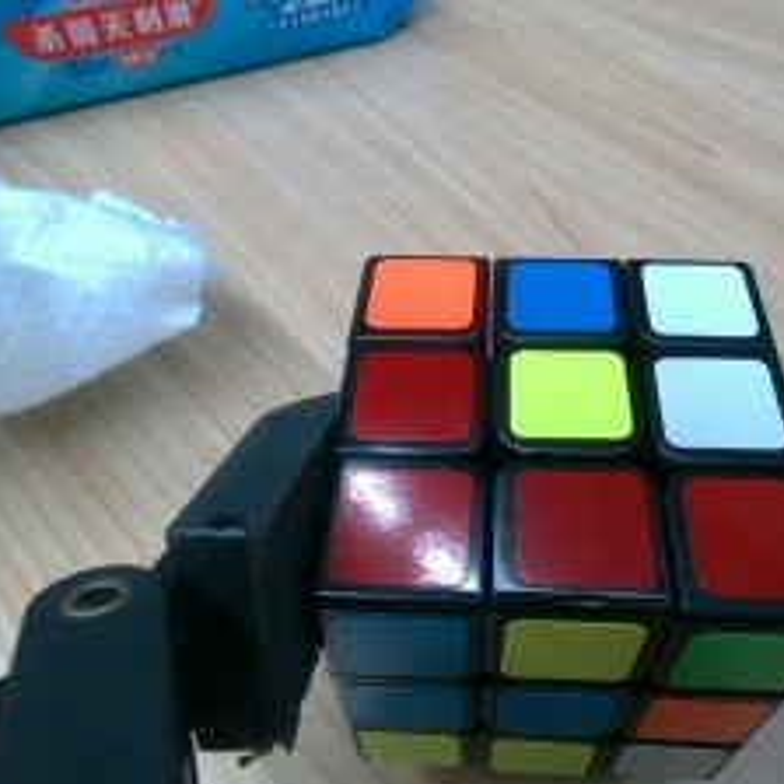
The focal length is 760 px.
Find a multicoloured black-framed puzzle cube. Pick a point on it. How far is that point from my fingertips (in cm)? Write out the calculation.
Where the fingertips would meet: at (542, 478), depth ≈ 11.2 cm
Multicoloured black-framed puzzle cube: at (579, 579), depth ≈ 7.0 cm
Ahead = object depth - fingertip depth = 7.0 - 11.2 = -4.2 cm
Right of the fingertips ≈ 0.0 cm
Down from the fingertips ≈ 0.6 cm
Total distance = sqrt(ahead^2 + right^2 + down^2) = sqrt((-4.2)^2 + 0.0^2 + 0.6^2) = 4.2 cm
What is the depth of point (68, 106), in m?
0.244
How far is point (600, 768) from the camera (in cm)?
10.2
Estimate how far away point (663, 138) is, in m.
0.247
